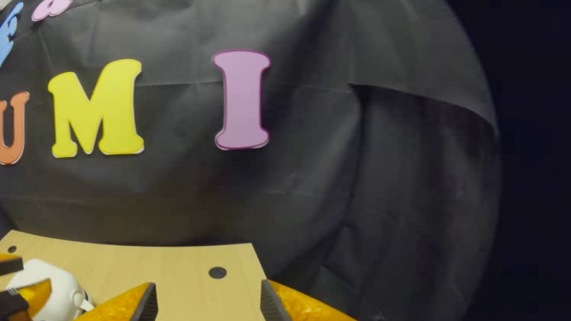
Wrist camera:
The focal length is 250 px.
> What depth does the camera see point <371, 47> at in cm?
71.7 centimetres
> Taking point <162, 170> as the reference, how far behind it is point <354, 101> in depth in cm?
22.5 centimetres
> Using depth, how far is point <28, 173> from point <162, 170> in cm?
47.6 centimetres
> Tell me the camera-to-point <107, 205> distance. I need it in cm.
57.6 centimetres
